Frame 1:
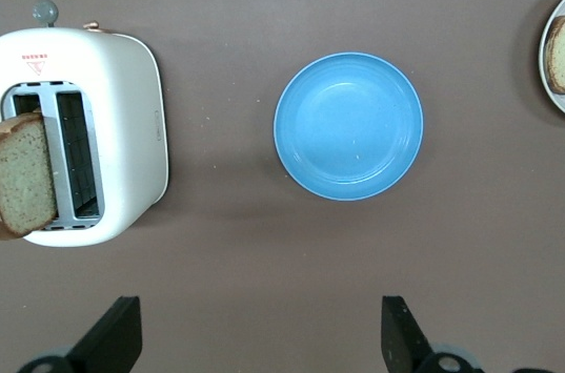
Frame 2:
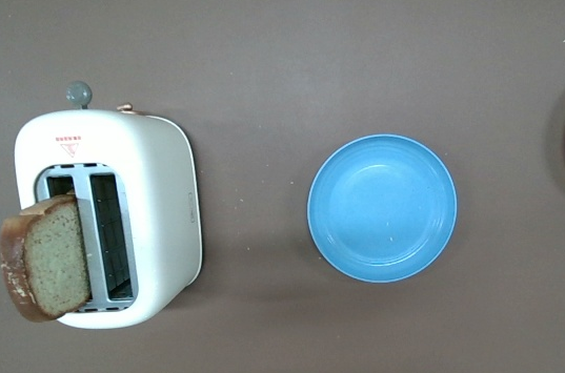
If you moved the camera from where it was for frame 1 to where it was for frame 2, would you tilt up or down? Up
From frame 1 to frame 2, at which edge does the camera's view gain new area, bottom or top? Top
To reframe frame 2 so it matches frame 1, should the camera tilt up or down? Down
